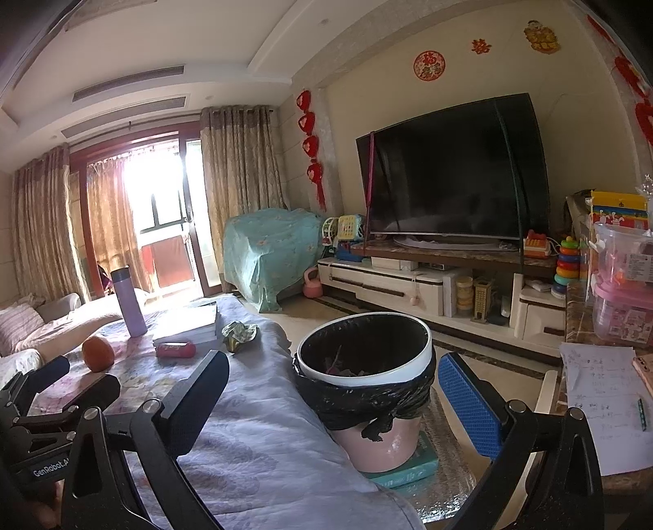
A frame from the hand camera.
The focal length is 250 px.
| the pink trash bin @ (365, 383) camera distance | 267mm |
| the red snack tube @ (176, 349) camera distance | 411mm |
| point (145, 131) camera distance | 1852mm |
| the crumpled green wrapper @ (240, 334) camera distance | 428mm |
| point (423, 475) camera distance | 342mm |
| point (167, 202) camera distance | 2730mm |
